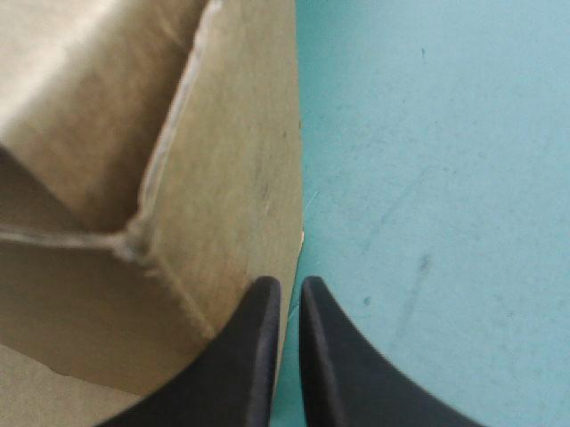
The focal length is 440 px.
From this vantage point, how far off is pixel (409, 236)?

Along the camera's viewing axis, pixel (409, 236) is 24.4 cm out.

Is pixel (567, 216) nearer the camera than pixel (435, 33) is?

Yes.

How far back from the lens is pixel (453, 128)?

Measured from the camera, pixel (453, 128) is 26.9 cm away.

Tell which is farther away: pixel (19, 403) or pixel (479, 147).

Comparing how far pixel (19, 403) and pixel (479, 147) are from the camera, the farther is pixel (479, 147).

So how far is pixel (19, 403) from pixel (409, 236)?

As the crow flies, pixel (19, 403) to pixel (409, 236) is 22.2 cm.

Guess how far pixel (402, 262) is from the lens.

The camera sees pixel (402, 262) at a depth of 23.8 cm.

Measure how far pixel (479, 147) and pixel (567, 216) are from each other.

The vector from pixel (479, 147) to pixel (567, 216) has a length of 5.9 cm.

